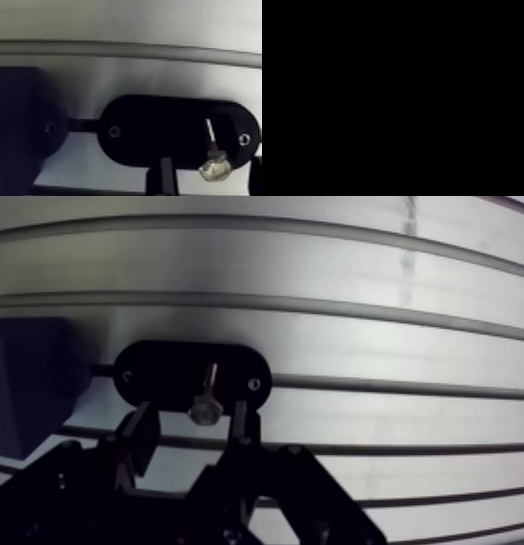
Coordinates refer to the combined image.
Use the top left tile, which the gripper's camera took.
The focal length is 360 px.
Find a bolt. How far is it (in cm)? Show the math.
Pixel: (213, 164)
Edges: (201, 176), (230, 163)
Size in pixels = sqrt((230 - 201)^2 + (176 - 163)^2) = 32 px
Actual size ≈ 1.7 cm
Distance from the camera = focal length * actual size / size in pixels = 360 * 1.7 / 32 = 19.1 cm
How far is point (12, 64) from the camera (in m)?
0.22
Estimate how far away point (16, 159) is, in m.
0.19
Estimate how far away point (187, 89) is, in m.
0.22
